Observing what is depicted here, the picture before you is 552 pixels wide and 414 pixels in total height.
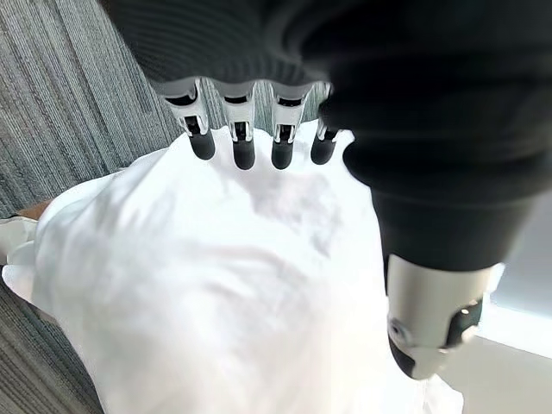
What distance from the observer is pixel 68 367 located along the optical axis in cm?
52.7

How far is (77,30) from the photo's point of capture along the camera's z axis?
44.1 centimetres

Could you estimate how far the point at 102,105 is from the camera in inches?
19.14

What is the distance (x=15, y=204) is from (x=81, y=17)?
0.320 metres

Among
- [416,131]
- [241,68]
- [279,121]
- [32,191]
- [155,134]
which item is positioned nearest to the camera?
[416,131]

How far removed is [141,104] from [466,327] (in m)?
0.621

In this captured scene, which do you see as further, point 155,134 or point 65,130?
point 155,134

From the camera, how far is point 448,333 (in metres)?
0.076

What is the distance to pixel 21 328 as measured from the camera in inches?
18.09

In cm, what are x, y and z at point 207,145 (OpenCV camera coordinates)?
(-4.5, -4.6, 16.2)

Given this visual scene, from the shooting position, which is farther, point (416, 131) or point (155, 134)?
point (155, 134)

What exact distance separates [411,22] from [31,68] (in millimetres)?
578

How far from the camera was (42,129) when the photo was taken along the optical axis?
433 millimetres

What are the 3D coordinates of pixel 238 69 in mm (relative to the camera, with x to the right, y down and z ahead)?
(-12, -43, 77)

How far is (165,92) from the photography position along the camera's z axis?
102 millimetres

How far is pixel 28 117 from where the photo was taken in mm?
419

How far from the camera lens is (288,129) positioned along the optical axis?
162 millimetres

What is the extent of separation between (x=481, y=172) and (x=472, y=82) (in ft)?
0.057

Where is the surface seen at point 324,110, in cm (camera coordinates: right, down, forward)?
(1.1, -2.9, 7.0)

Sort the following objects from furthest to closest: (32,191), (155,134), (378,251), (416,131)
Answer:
(155,134)
(32,191)
(378,251)
(416,131)

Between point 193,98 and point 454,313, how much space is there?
0.401 ft

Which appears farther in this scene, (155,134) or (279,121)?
(155,134)
